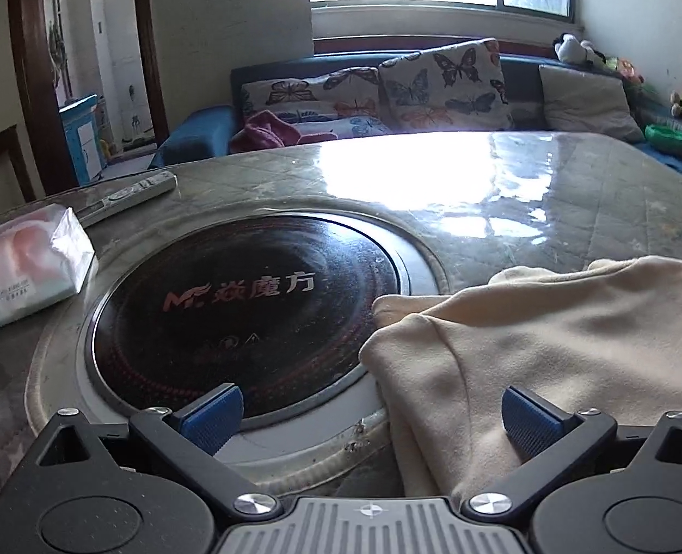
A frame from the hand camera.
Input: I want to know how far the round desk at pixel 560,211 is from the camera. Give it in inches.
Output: 13.3
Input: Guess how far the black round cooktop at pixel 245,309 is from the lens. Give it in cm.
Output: 26.2
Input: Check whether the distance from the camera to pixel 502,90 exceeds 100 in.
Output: no
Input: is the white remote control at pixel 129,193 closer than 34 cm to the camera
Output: no
